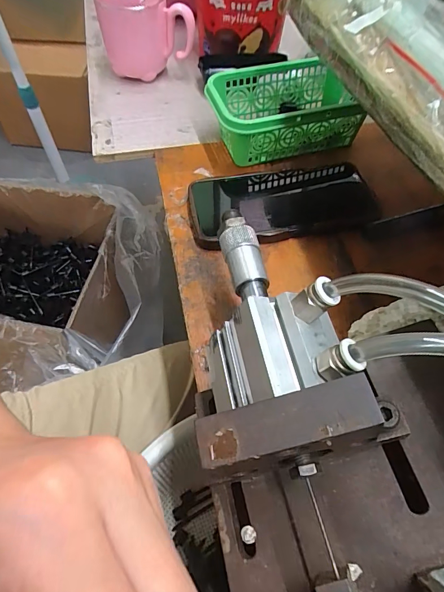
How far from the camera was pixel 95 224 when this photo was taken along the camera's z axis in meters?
0.797

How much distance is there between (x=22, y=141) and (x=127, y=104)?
52.23 inches

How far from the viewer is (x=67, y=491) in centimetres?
8.8

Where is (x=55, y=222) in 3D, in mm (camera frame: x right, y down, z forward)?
(-372, -164, 819)

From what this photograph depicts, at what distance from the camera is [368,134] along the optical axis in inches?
15.92

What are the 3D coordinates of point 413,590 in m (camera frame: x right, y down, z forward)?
(0.083, 0.128, 0.159)

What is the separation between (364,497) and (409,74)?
22.5cm

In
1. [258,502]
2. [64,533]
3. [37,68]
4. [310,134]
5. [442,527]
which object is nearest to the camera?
[64,533]

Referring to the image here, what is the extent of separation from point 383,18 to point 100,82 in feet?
1.223

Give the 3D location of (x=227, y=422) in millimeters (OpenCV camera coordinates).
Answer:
(2, 50, 145)

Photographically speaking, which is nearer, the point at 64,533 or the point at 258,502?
the point at 64,533

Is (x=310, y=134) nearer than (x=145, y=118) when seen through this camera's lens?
Yes

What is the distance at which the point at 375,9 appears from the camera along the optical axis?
23.6 centimetres

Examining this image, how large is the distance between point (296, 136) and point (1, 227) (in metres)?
0.767

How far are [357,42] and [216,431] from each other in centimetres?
24.7

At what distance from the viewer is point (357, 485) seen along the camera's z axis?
183mm

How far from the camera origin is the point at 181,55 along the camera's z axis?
1.518 ft

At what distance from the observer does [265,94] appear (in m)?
0.393

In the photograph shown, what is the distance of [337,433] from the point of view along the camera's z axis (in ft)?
0.439

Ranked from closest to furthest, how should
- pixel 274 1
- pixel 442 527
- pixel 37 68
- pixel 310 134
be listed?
pixel 442 527
pixel 310 134
pixel 274 1
pixel 37 68

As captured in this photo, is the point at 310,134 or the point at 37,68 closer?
the point at 310,134

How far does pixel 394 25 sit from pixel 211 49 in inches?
12.17

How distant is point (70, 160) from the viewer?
1.533 m
